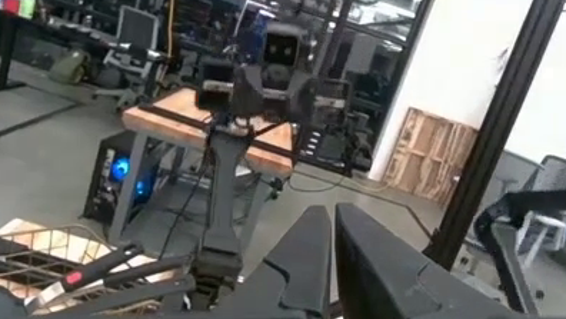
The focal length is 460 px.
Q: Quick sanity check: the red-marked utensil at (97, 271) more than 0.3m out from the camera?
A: Yes.
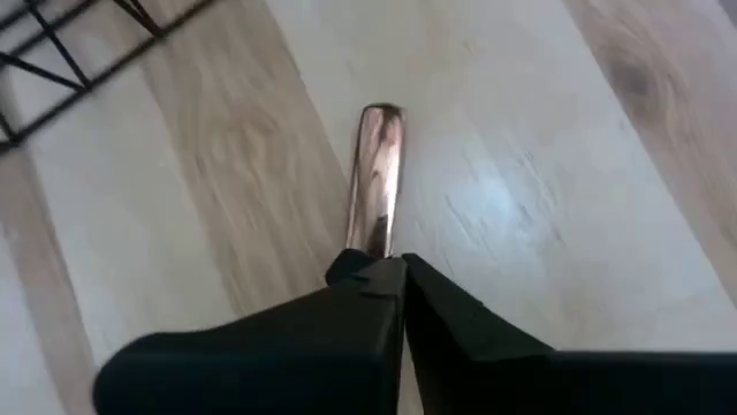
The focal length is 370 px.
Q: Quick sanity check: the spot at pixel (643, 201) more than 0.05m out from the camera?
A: Yes.
